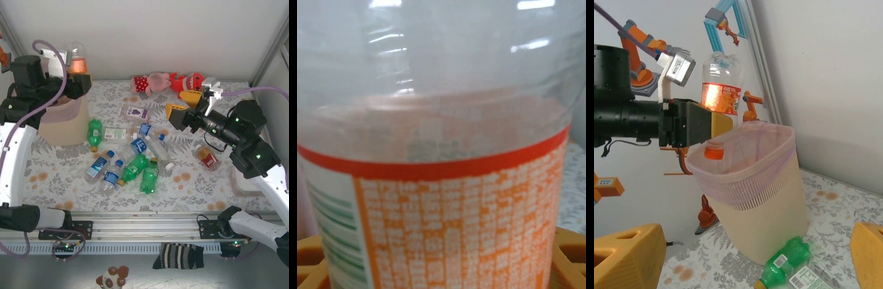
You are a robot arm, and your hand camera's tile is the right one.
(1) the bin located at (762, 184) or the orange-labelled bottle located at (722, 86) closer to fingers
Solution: orange-labelled bottle
